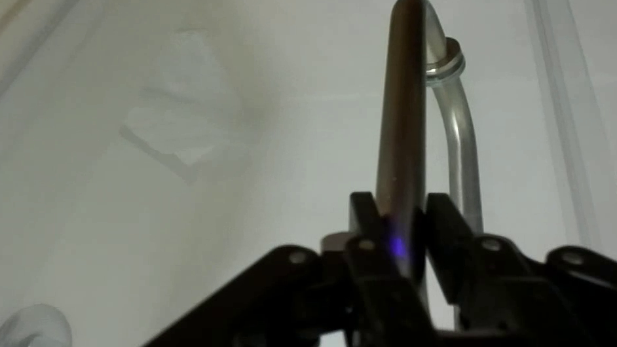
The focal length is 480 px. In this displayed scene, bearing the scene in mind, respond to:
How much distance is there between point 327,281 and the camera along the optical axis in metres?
0.12

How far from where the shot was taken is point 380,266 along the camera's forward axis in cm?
11.7

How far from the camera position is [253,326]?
0.10 meters

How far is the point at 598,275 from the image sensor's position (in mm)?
112

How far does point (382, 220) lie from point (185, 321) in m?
0.08

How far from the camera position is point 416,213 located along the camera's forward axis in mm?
162

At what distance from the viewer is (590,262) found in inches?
4.58

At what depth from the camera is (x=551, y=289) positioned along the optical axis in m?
0.10

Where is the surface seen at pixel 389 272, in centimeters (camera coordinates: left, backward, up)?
(-1.9, -11.3, -2.3)

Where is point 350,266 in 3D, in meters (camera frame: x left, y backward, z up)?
(-0.010, -0.118, -0.023)

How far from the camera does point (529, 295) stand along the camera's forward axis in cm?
9.8

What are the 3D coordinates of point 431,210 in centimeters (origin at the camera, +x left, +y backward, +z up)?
(-4.1, -15.9, -1.2)

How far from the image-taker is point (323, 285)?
0.12 m

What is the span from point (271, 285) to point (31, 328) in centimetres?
83.6
